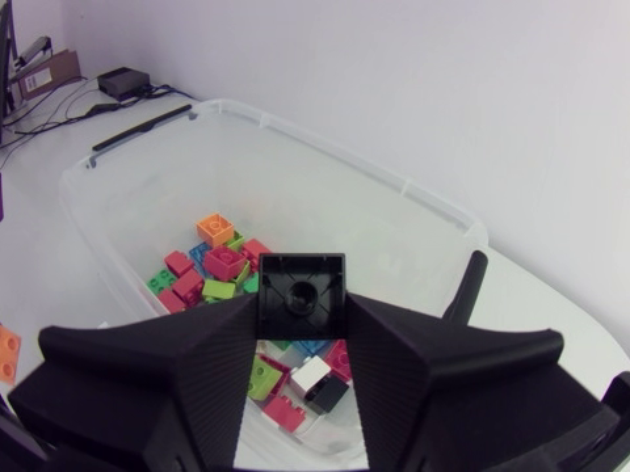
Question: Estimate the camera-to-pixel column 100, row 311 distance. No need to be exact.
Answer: Around 28 cm.

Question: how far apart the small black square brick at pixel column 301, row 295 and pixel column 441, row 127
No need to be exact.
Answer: approx 40 cm

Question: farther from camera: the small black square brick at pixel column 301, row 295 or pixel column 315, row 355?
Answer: Looks like pixel column 315, row 355.

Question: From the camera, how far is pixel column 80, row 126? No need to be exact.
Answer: The depth is 57 cm.

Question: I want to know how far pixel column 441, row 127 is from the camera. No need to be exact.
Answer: Pixel column 441, row 127 sits about 40 cm away.

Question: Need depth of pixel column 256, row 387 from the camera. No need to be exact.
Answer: About 22 cm from the camera.

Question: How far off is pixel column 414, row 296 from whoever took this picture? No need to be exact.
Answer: I'd say 24 cm.

